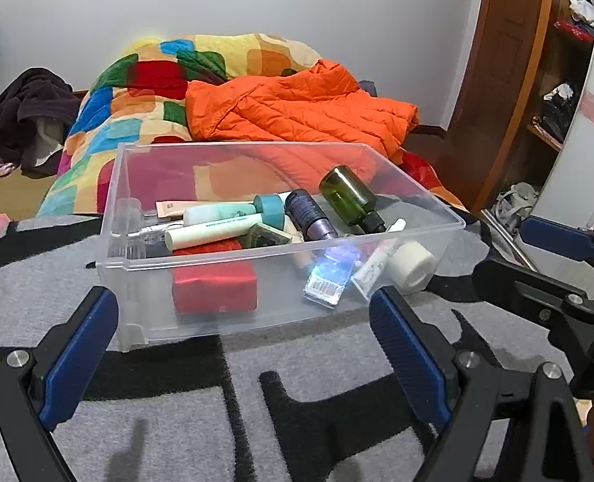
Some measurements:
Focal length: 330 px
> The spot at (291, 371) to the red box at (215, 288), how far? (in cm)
~7.4 cm.
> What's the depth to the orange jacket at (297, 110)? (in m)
~0.614 m.
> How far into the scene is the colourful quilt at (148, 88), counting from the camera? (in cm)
~68.7 cm.
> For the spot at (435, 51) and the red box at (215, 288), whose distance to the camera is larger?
The spot at (435, 51).
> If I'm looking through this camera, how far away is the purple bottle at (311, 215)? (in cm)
~29.5 cm.
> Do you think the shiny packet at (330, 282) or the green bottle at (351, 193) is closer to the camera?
The shiny packet.
